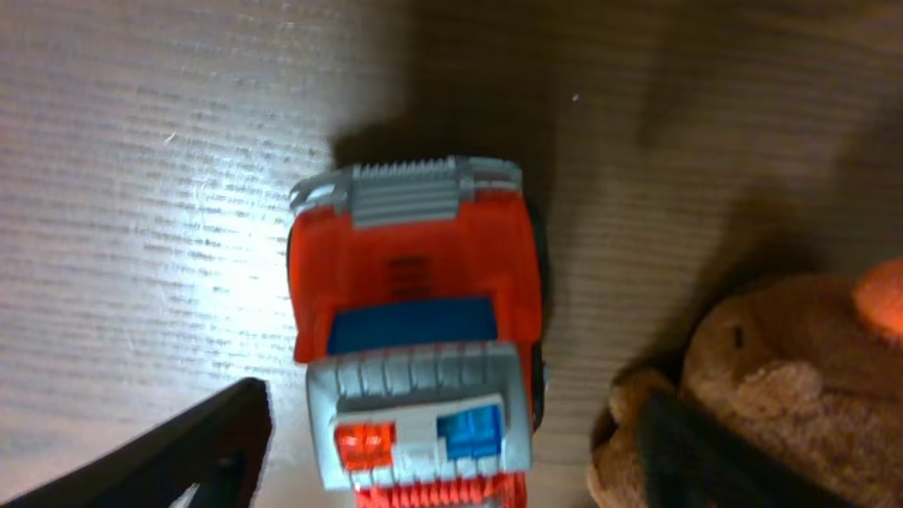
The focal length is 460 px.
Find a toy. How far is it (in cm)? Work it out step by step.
Location: (418, 251)
Edge pixels: (300, 330), (541, 332)
Apparent size = √((541 - 300)² + (332 - 330)²) = 241 px
Actual size ≈ 5.0 cm
Depth = focal length × actual size / apparent size = 460 × 5.0 / 241 = 9.5 cm
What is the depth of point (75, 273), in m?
0.139
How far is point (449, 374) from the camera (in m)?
0.080
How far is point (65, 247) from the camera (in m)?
0.136
